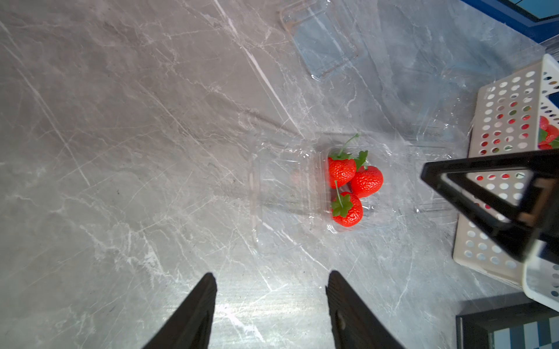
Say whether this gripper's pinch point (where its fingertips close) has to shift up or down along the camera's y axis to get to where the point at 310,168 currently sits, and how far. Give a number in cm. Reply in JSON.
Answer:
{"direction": "up", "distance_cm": 5.5}

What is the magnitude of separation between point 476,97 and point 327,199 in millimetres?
375

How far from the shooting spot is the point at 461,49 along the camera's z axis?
0.376m

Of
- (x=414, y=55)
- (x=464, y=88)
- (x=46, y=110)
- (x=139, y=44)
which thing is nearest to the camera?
(x=46, y=110)

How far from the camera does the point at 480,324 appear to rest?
29.4 cm

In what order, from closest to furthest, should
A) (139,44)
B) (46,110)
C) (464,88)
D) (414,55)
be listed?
(46,110)
(139,44)
(414,55)
(464,88)

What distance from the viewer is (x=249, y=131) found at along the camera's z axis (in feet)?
0.797

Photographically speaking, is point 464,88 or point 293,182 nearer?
point 293,182

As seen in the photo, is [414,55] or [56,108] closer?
[56,108]

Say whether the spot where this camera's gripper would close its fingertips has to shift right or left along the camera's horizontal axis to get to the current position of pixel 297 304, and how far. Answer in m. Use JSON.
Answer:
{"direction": "right", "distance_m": 0.027}

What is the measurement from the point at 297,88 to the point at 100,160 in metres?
0.238

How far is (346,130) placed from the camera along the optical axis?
284mm

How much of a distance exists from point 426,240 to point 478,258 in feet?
0.219

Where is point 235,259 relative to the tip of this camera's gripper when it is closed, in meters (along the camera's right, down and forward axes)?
(-0.045, 0.045, 0.130)

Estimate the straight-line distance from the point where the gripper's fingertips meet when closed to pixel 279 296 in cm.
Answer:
16.7

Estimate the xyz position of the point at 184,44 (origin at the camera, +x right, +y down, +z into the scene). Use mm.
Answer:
(-106, -140, 229)

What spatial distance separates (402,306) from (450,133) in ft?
0.931

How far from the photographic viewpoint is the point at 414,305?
29.2 centimetres

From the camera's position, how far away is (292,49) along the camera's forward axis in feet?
0.885

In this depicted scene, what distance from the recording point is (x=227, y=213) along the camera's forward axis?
22.7 cm

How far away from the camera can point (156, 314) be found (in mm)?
198

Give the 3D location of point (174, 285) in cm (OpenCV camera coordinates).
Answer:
(-10.5, 11.2, 20.5)

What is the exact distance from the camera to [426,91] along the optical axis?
33.9 centimetres

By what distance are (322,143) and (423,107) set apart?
0.209 meters

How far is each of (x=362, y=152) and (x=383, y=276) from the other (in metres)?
0.172

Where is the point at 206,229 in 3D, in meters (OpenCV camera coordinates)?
(-0.077, 0.060, 0.219)

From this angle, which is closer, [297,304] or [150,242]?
[150,242]
